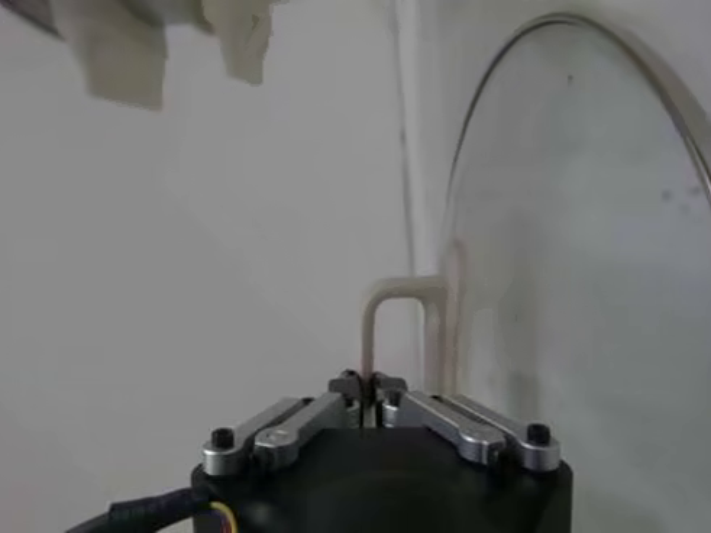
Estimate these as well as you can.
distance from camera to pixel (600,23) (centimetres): 15.1
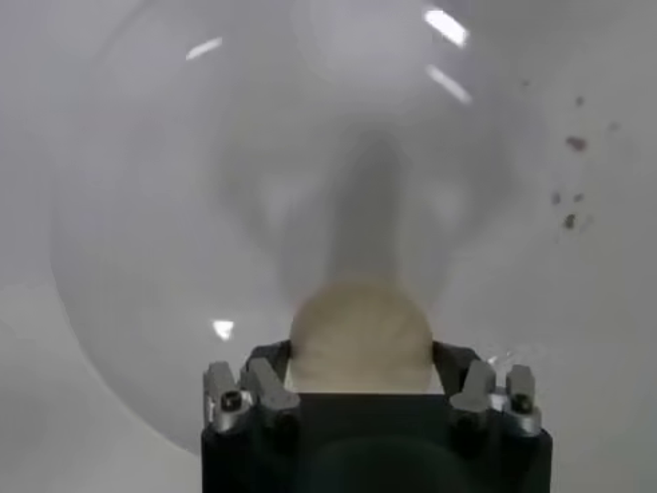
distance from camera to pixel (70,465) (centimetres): 29.1
